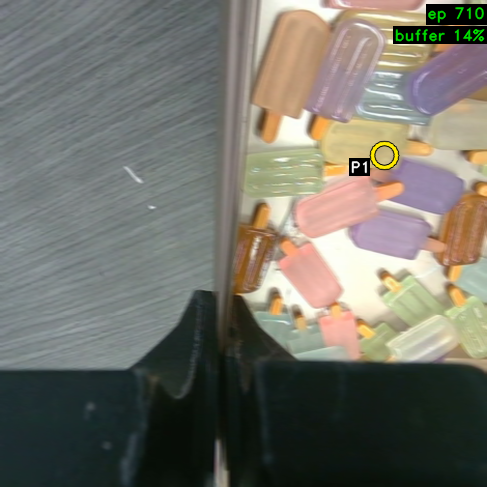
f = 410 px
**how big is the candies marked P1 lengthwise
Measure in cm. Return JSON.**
{"answer_cm": 3}

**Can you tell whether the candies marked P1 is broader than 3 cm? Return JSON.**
{"answer": false}

